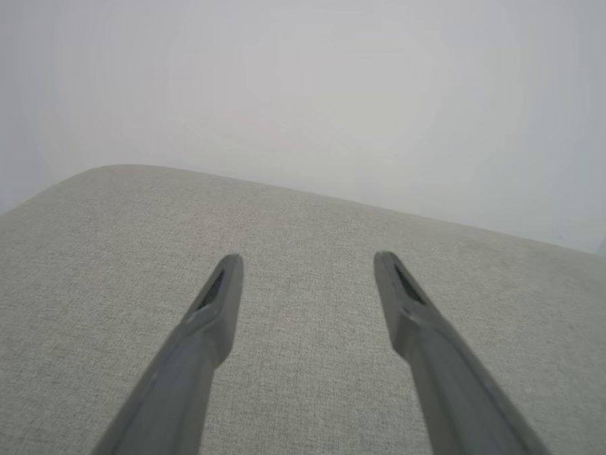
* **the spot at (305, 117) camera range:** 61.9 cm.
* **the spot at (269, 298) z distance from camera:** 28.5 cm.
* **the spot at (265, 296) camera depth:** 28.5 cm.
